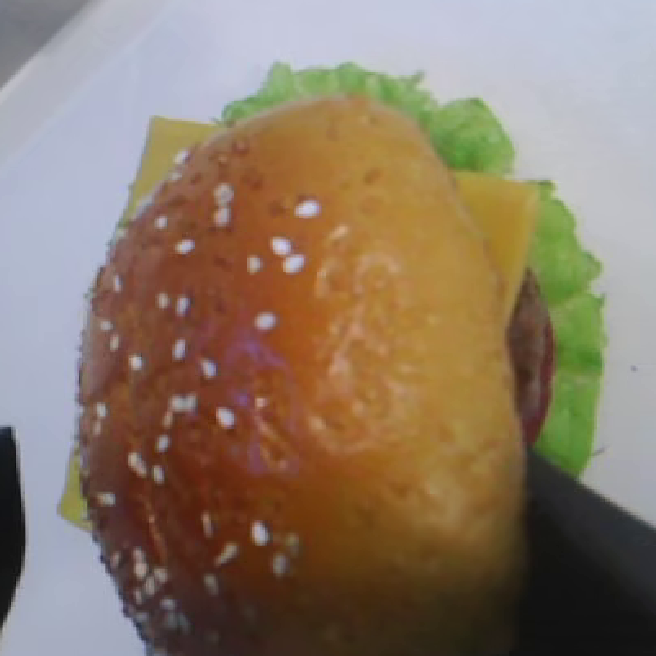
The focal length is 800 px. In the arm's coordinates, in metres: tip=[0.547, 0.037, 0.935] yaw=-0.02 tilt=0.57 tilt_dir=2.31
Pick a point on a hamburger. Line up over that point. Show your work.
Hamburger: pixel (311, 403)
Where the gripper would land: (229, 511)
Gap right in the picture ≈ 0.023 m
Gap up in the picture ≈ 0.018 m
Picture right, in the arm's axes = (cos(yaw), sin(yaw)) = (cos(-0.02), sin(-0.02)) = (1.000, -0.020)
Picture up, in the arm's axes = (-sin(yaw), cos(yaw)) = (0.020, 1.000)
Move = gap right × picture right + gap up × picture up = 0.023 × (1.000, -0.020) + 0.018 × (0.020, 1.000) = (0.023, 0.018) m
Goal = tip + move = (0.547, 0.037) + (0.023, 0.018) = (0.570, 0.055) m
Distance to move = √(0.023² + 0.018²) = 0.029 m
Already lined up (within 0.02 m)? 0.029 ≥ 0.02, so no
